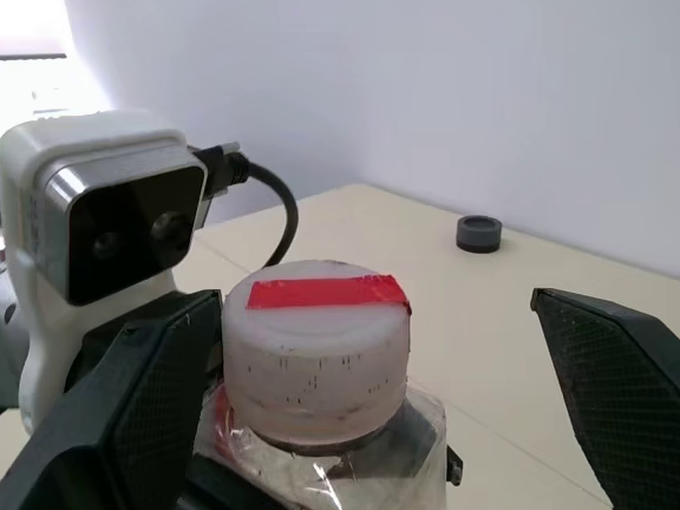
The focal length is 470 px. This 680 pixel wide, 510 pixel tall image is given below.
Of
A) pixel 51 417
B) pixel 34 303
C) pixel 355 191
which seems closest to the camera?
pixel 51 417

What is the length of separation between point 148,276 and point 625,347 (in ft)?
0.397

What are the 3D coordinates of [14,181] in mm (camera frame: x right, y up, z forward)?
(-74, 17, 104)

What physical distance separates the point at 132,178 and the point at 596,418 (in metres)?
0.111

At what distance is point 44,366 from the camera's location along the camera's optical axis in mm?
133

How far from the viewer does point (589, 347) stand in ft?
0.273

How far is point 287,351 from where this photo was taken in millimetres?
89

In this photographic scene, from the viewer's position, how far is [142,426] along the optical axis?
64 millimetres

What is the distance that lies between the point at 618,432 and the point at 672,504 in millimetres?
12

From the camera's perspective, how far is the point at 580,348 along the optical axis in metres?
0.086

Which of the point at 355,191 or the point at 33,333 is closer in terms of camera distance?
the point at 33,333

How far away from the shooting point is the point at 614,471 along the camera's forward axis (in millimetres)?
75

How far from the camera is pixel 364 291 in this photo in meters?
0.106

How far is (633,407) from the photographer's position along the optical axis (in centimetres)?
7.1

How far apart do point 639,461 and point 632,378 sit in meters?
0.012

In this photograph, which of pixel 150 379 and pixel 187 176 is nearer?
pixel 150 379

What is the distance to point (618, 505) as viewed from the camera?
74 mm

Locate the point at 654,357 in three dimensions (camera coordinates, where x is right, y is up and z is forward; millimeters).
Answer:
(46, -15, 69)

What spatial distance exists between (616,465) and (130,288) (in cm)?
13.5

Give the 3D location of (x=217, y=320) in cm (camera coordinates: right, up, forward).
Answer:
(-2.6, -1.4, 9.7)

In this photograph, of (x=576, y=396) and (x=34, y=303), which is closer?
(x=576, y=396)

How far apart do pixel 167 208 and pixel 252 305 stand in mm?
46

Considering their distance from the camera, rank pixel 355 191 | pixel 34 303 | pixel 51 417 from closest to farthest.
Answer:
1. pixel 51 417
2. pixel 34 303
3. pixel 355 191
